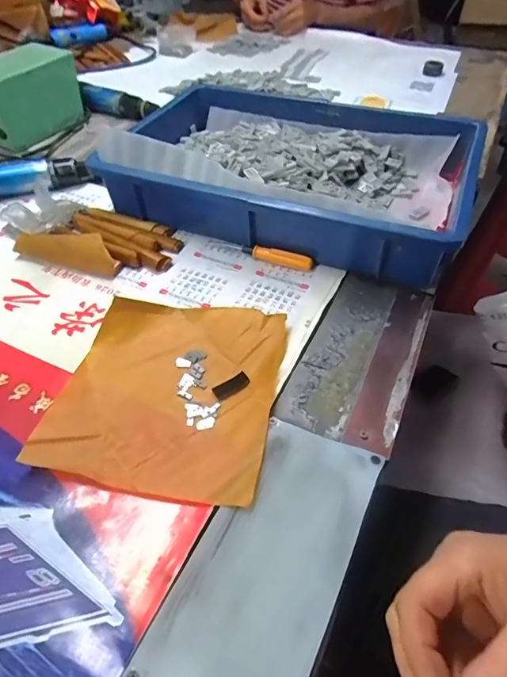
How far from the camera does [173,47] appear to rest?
106.9cm

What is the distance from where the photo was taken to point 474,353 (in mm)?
1116

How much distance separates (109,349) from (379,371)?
0.250 metres

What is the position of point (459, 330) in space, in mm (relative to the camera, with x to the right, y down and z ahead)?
(542, -20, 1169)

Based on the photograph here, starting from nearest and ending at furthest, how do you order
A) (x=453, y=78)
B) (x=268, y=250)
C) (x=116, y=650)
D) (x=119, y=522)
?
(x=116, y=650)
(x=119, y=522)
(x=268, y=250)
(x=453, y=78)

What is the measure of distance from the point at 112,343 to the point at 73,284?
4.74 inches

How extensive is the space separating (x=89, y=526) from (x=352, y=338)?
10.82 inches

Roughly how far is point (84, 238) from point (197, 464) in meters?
0.300

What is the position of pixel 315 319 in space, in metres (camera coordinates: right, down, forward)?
(0.062, -0.019, 0.444)

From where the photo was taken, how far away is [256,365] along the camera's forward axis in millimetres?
402

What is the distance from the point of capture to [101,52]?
1.032 m

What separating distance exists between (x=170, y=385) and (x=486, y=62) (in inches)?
41.92

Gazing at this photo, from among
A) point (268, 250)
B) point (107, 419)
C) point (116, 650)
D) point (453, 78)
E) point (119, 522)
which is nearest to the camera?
point (116, 650)

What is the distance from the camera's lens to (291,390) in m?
0.390

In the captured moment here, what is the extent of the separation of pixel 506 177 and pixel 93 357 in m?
0.926

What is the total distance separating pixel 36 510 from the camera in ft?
1.056

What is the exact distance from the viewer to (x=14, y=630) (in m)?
0.272

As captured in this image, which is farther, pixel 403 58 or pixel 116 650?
pixel 403 58

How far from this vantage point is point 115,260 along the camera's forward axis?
0.500 m

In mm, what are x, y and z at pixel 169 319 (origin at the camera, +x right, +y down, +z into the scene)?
(-84, -19, 445)

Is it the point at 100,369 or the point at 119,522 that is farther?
the point at 100,369

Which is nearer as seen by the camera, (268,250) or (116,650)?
(116,650)

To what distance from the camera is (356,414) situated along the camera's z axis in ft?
1.210
